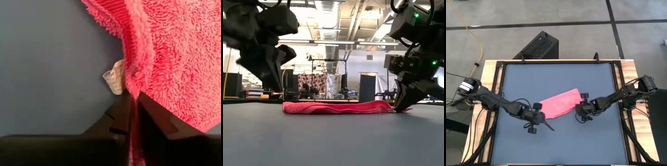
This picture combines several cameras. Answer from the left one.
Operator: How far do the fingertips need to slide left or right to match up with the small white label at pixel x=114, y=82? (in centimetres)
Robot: 1.1 cm to the left
